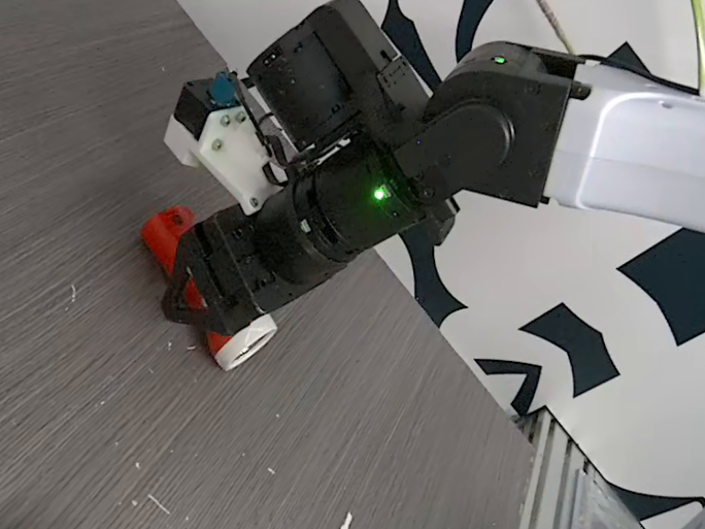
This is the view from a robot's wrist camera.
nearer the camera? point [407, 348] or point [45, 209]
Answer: Point [45, 209].
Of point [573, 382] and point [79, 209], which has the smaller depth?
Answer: Point [79, 209].
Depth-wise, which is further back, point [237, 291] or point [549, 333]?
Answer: Point [549, 333].
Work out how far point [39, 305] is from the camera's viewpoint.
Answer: 42.2 centimeters.
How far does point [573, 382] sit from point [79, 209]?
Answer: 56.9 centimeters.
